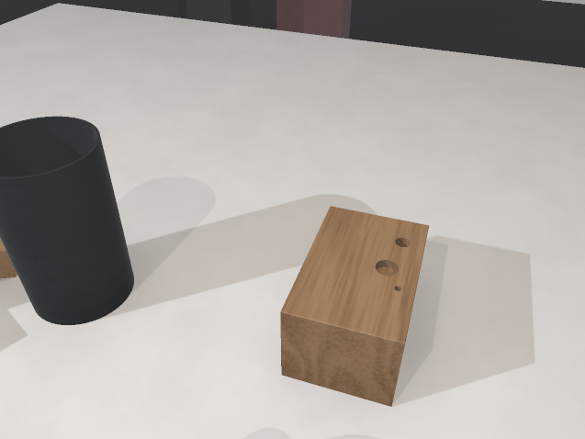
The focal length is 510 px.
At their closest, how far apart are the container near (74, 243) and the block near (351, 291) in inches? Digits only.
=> 5
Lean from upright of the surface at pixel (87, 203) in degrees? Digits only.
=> 0
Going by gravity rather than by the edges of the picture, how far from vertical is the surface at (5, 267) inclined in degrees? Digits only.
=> 0
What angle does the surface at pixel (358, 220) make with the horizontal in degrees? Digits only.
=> 0
